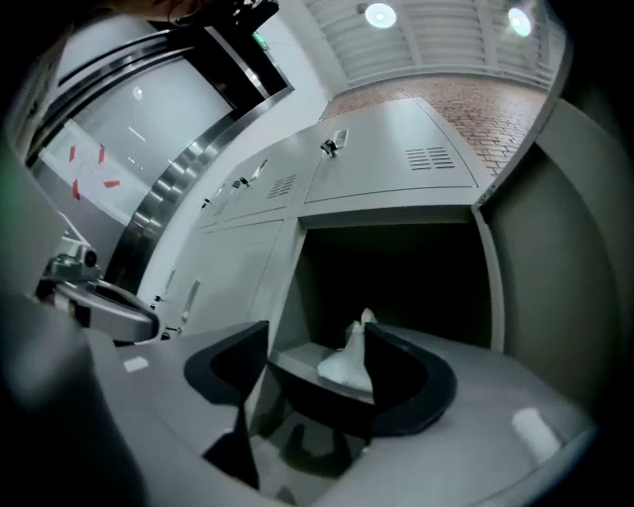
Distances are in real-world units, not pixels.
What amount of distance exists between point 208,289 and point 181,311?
13.1 centimetres

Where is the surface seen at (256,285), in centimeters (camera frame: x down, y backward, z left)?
(5.2, -21.3, 9.2)

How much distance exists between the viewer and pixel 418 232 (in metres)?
0.182

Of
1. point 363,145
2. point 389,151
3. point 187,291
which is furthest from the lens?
point 187,291

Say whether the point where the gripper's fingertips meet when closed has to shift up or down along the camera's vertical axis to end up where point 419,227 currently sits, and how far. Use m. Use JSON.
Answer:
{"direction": "up", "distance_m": 0.085}

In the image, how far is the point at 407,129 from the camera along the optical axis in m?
0.231

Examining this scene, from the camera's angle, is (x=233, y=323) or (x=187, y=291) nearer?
(x=233, y=323)

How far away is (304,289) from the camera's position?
0.856 feet

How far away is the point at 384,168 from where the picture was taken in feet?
0.684

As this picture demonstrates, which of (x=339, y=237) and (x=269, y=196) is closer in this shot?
(x=339, y=237)

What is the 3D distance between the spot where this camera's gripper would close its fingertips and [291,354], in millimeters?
148

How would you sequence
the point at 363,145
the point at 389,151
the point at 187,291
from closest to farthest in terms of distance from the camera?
the point at 389,151, the point at 363,145, the point at 187,291

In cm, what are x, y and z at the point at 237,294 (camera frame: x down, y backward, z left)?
(7.1, -22.3, 13.0)

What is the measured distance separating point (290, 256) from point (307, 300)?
0.325 ft

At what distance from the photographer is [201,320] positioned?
0.237 m

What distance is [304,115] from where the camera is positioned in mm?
1397

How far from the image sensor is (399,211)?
6.74 inches

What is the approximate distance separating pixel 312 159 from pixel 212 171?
0.647m

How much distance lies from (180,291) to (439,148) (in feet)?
2.246

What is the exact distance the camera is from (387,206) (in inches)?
6.93

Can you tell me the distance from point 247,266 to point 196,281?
0.197 meters

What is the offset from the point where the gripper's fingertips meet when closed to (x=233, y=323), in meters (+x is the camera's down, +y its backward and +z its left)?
(0.057, -0.092, 0.121)

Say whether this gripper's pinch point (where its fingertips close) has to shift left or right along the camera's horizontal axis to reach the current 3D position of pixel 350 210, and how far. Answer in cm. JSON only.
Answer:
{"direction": "right", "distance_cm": 5.3}

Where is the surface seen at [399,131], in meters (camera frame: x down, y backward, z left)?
(-0.252, -0.239, -0.173)

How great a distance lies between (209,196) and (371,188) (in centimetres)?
76.9

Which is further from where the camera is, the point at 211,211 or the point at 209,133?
the point at 209,133

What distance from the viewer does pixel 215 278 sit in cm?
27.5
